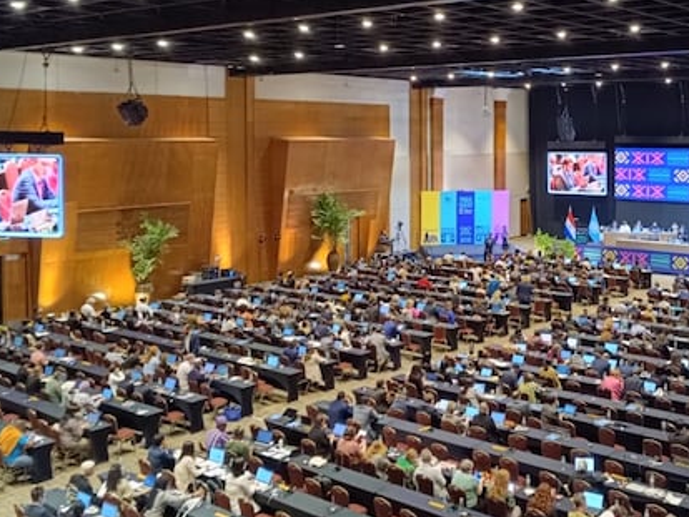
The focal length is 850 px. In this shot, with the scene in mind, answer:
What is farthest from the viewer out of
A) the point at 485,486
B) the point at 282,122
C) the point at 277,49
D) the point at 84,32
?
the point at 282,122

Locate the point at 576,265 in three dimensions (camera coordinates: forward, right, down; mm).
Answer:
(30448, 8464, 263)

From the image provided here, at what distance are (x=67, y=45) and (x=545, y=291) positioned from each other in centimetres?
1538

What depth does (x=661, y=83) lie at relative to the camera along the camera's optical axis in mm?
36310

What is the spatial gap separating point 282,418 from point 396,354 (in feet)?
19.3

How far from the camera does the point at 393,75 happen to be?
116 ft

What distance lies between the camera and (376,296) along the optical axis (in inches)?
1017

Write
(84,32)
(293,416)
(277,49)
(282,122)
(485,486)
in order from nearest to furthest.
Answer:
1. (485,486)
2. (293,416)
3. (84,32)
4. (277,49)
5. (282,122)

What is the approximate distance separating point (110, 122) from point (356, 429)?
17090mm

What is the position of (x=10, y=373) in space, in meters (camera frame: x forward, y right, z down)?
(19.17, -6.87, 2.33)

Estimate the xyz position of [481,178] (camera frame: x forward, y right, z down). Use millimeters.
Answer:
(41532, 6798, -3945)

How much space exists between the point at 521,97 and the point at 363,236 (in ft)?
46.7

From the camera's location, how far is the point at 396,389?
16.6m

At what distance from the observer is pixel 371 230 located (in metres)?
35.1

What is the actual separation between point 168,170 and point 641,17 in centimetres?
1613

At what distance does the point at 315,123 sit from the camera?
33360 mm

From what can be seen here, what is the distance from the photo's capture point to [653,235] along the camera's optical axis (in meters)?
34.8

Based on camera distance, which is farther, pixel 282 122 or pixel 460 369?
pixel 282 122

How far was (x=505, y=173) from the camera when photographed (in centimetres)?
4258

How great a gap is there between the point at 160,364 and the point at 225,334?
11.4 feet

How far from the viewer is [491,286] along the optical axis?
26.2 m

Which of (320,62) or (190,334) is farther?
(320,62)
